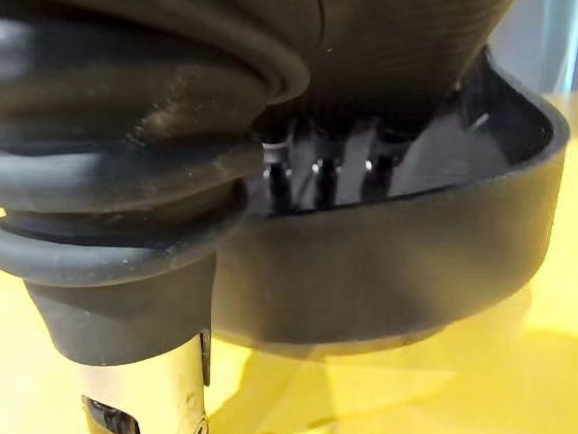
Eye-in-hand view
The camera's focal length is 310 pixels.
- Less than 20 cm from the camera: is that where the spot at pixel (273, 428) is?
= Yes.
- Tell me how far into the scene the spot at pixel (473, 430) sits, measured from the camera. (in cm) No need to be exact. Leave out the unit.
= 8
- For this image, determine the depth of the spot at pixel (520, 413). (in cm) No need to be exact. Leave out the unit.
= 8
